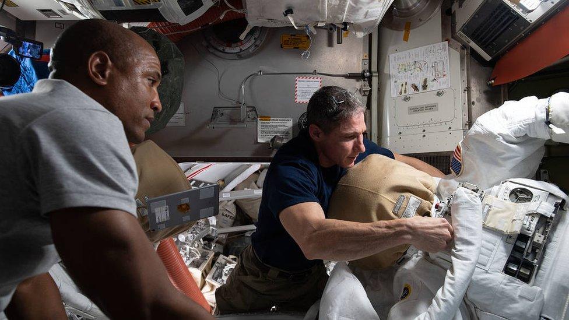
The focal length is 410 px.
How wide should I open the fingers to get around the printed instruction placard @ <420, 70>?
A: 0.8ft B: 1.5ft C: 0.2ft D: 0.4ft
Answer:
A
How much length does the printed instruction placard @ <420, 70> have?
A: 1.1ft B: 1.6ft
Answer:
A
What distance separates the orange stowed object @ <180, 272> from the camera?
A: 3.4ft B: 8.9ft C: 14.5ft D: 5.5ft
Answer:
D
